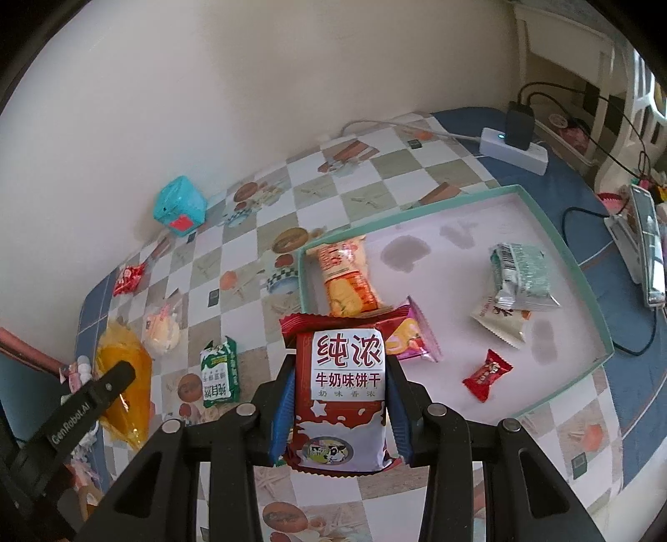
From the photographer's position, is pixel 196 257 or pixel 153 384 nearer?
pixel 153 384

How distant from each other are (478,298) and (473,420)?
4.70 inches

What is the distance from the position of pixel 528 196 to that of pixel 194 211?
520 mm

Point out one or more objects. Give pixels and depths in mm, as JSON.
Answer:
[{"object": "green-rimmed tray", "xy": [458, 292], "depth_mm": 241}, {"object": "green milk carton", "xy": [219, 371], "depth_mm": 253}, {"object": "white power strip", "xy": [515, 149], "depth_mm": 271}, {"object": "pink packet", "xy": [411, 338], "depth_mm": 205}, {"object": "green-white packet", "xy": [521, 277], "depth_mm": 181}, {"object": "red candy", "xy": [486, 373], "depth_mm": 187}]

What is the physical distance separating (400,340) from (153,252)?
0.535 metres

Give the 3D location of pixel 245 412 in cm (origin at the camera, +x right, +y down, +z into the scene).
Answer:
(-3.0, 3.8, 7.3)

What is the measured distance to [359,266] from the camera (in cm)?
26.0

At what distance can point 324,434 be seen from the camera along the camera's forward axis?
9.4cm

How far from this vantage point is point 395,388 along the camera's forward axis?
0.291 feet

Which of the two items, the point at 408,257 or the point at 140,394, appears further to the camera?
the point at 408,257

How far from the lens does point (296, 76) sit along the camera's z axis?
0.303 metres

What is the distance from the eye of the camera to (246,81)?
0.288 metres

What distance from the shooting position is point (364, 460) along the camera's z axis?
0.090m

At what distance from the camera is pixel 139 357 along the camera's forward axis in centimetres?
14.8

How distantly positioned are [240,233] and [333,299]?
8.87 inches

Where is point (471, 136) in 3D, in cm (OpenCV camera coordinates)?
(21.8, -25.6, 31.9)

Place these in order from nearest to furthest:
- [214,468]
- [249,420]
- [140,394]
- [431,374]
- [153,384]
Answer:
[214,468]
[249,420]
[140,394]
[431,374]
[153,384]

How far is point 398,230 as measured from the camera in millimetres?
285
